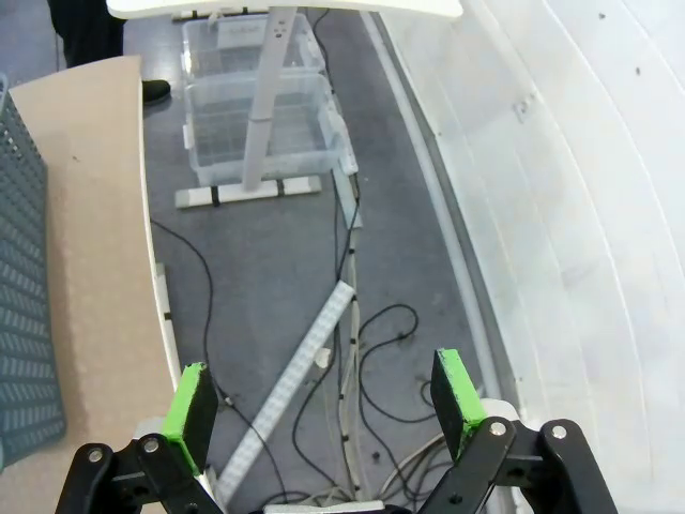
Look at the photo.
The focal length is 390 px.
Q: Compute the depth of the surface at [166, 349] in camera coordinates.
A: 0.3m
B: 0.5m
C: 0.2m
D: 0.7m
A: A
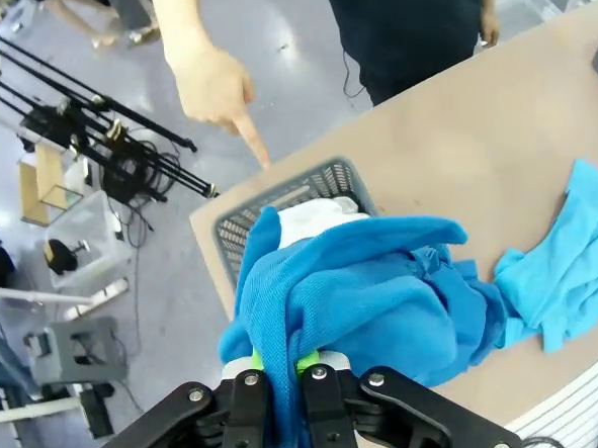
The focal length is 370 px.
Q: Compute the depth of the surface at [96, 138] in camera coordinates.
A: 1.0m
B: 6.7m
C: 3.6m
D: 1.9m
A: A
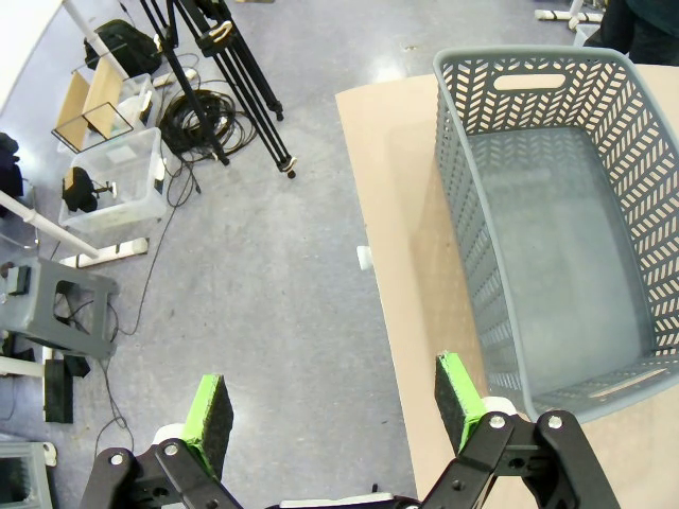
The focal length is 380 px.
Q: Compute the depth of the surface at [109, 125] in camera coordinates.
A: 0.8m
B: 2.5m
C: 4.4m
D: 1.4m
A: D
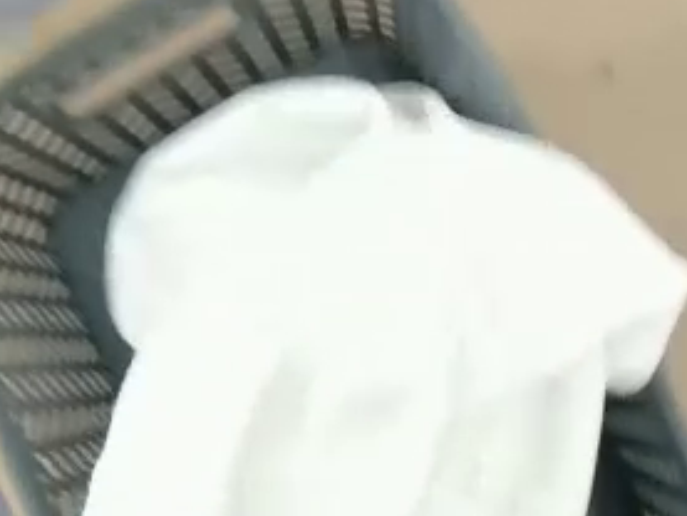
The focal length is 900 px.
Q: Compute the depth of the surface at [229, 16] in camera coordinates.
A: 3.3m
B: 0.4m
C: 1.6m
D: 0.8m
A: B
